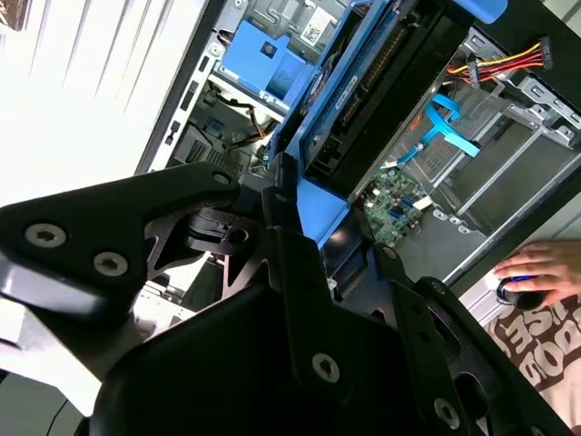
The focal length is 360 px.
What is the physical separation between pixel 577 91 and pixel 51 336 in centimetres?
37.1

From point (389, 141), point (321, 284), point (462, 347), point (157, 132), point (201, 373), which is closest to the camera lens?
point (201, 373)

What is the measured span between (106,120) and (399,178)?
0.406 m

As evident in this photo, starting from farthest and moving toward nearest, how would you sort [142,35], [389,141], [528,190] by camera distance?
1. [142,35]
2. [528,190]
3. [389,141]

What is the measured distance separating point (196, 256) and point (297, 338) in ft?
0.165

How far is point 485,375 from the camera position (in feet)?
0.318

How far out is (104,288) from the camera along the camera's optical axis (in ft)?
0.206

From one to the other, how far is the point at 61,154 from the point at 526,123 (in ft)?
1.934

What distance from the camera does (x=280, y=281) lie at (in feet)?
0.265

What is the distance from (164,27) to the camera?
0.424 meters

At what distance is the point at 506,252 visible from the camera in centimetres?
36.3

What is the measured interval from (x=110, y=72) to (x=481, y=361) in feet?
1.638

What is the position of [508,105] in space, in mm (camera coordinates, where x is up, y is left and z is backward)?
(99, -198, -321)

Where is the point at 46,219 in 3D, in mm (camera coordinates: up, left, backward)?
(-1, 47, -69)

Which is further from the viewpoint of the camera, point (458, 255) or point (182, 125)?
point (458, 255)

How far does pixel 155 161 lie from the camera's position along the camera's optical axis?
32.6cm

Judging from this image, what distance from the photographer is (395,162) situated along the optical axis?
1.407 feet

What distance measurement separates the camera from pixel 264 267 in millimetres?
94

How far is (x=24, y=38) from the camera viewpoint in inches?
16.93

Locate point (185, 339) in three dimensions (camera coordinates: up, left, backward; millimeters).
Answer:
(-22, 19, -65)

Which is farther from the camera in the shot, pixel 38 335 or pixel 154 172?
pixel 154 172

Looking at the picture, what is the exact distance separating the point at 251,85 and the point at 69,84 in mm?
305

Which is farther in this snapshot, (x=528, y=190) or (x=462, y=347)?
(x=528, y=190)
